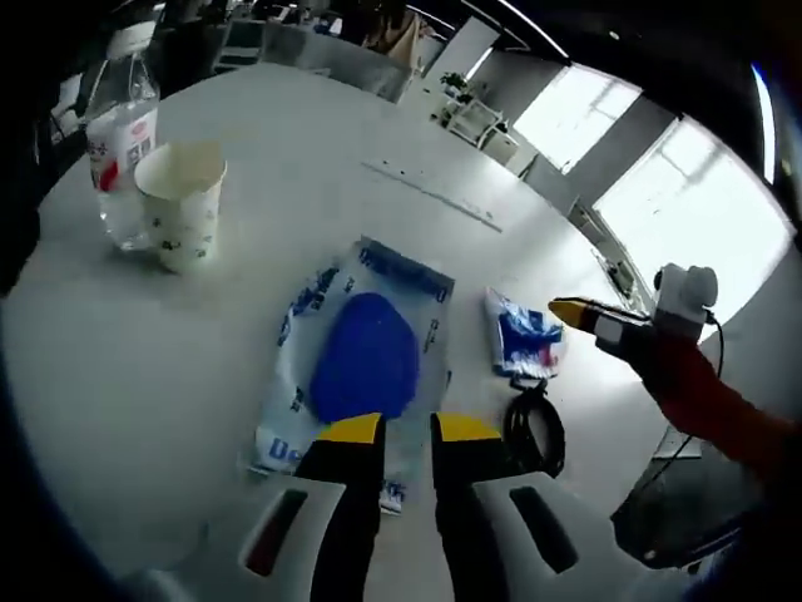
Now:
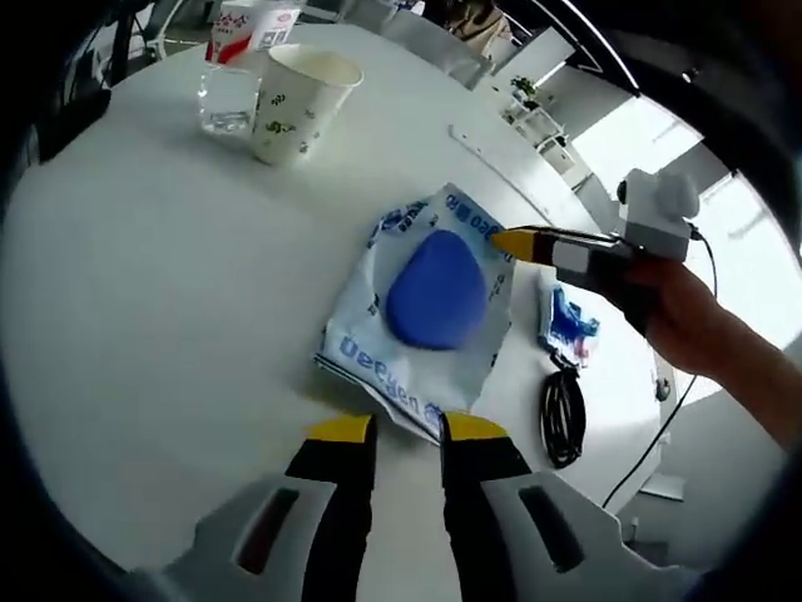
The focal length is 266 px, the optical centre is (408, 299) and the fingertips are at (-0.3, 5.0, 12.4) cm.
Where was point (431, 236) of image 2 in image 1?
[348, 305]
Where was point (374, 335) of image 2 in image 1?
[302, 431]
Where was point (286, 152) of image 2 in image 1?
[185, 261]
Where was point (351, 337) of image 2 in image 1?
[281, 438]
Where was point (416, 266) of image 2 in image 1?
[336, 344]
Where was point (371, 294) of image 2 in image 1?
[292, 390]
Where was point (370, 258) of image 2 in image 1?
[284, 355]
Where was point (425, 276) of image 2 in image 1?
[347, 352]
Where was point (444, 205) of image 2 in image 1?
[358, 263]
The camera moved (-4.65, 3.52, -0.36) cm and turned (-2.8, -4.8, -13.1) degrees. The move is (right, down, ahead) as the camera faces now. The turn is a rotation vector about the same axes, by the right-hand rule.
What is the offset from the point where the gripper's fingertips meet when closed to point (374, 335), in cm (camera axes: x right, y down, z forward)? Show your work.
Same point in image 1: (302, 431)
Lens distortion: too large to triangulate
Estimated depth ≈ 14.6 cm
Right of the camera = (x - centre x) * depth / focal length = (374 - 408) * 14.6 / 266 = -1.9 cm
Down from the camera = (y - centre y) * depth / focal length = (335 - 299) * 14.6 / 266 = 2.0 cm
From the fingertips = (right, down, depth) - fingertips = (-1.9, 2.0, 14.6) - (-0.3, 5.0, 12.4) = (-1.6, -3.0, 2.2) cm
Between the fingers? no
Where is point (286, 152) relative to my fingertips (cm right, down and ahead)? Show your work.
Same point in image 1: (185, 261)
Lens distortion: too large to triangulate
Estimated depth ≈ 14.8 cm
Right of the camera ≈ -8.4 cm
Down from the camera ≈ -10.1 cm
From the fingertips = (right, down, depth) - fingertips = (-8.4, -10.1, 14.8) - (-0.3, 5.0, 12.4) = (-8.1, -15.1, 2.4) cm
Between the fingers? no
